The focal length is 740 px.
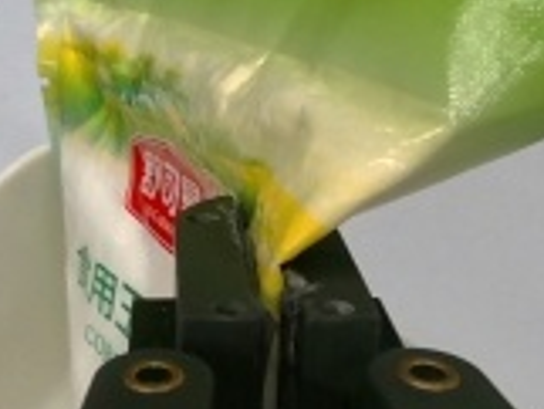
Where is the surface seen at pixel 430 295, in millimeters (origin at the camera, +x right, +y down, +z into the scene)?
(54, 32, 259)

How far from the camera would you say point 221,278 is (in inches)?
3.42

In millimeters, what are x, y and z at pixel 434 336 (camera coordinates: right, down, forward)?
(54, 44, 250)

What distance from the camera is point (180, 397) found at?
0.068 meters

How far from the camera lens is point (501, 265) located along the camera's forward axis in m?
0.260

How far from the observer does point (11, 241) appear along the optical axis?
202 millimetres

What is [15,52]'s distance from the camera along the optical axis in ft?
1.187

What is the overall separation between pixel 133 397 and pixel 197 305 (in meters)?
0.016

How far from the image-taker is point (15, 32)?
37.0 cm

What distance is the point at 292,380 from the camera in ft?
0.269

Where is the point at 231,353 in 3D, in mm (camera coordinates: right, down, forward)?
(-5, 16, 80)

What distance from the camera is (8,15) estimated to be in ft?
1.241

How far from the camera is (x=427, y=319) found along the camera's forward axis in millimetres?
254
